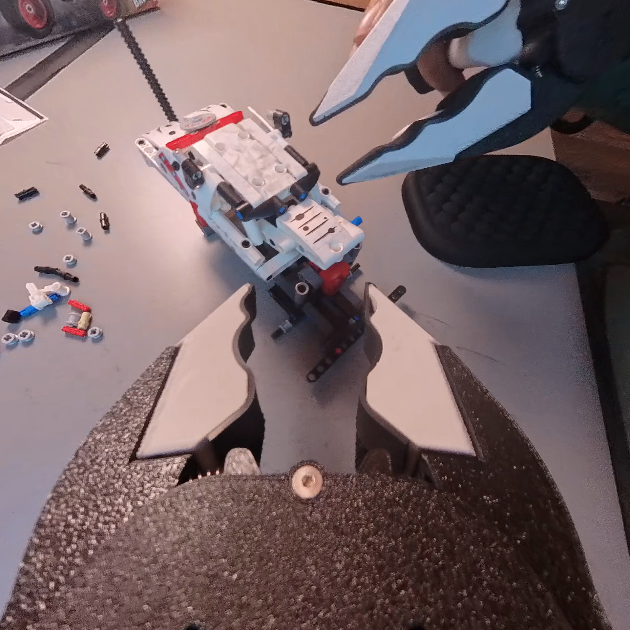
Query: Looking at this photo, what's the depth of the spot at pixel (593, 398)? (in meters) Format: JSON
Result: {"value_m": 0.194}
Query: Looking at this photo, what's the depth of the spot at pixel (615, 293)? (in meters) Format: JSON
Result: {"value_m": 0.195}
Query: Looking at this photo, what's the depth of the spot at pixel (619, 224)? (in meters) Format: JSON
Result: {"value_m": 0.253}
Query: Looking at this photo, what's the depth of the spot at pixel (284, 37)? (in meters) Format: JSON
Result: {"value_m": 0.374}
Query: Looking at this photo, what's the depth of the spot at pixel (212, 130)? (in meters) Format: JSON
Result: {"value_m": 0.164}
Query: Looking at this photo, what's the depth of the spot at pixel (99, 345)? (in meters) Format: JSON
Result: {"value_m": 0.185}
